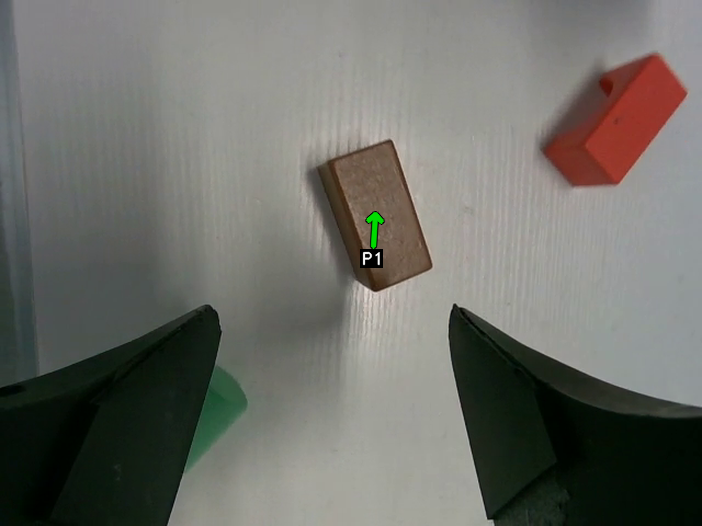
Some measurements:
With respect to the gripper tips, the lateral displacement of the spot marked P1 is 16 millimeters to the right.
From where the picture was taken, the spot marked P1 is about 184 millimeters away.
